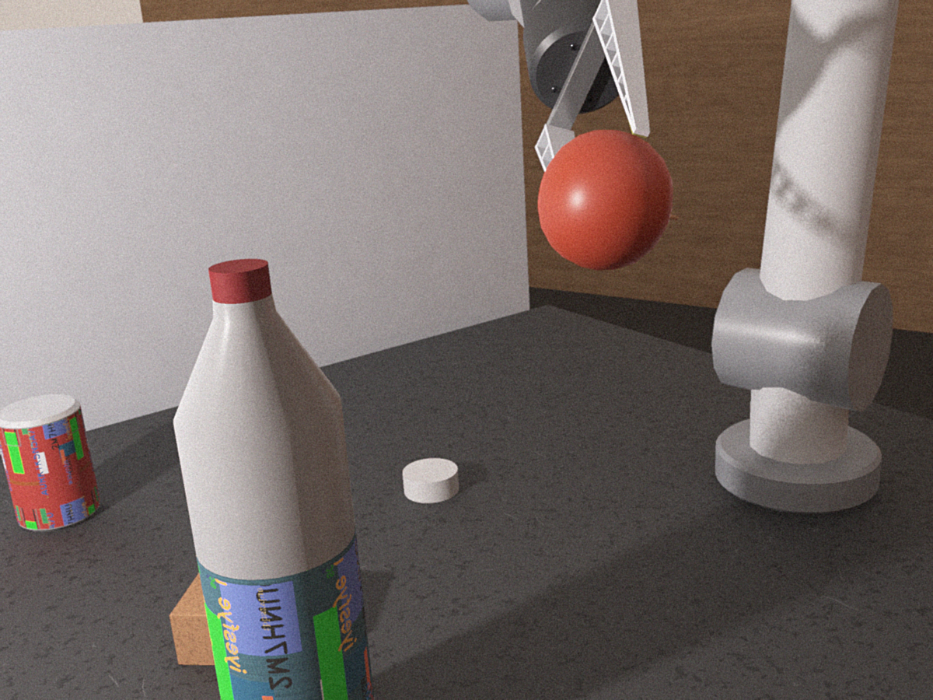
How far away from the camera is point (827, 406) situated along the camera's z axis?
2.739ft

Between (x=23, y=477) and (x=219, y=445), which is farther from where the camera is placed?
(x=23, y=477)

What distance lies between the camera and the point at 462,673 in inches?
26.14

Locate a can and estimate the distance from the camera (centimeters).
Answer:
(48, 462), 87.1 centimeters

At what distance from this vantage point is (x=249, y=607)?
1.669 ft

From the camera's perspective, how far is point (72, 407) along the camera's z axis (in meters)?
0.888

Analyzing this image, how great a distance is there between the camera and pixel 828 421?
0.841 meters

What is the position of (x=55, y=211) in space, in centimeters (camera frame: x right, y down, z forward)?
(-46.6, -15.8, 110.2)

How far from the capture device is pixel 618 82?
57.5 centimetres

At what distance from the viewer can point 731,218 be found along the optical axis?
4.094 m

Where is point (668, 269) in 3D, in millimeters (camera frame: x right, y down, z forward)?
(899, -359, 4329)

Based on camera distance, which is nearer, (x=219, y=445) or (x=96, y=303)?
(x=219, y=445)

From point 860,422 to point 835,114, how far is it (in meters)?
0.367

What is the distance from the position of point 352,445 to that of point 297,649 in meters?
0.521

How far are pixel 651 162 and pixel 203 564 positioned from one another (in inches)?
12.87

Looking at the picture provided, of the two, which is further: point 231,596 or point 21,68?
point 21,68

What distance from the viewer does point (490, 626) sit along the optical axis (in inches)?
28.06

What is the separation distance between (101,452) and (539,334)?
0.596 metres
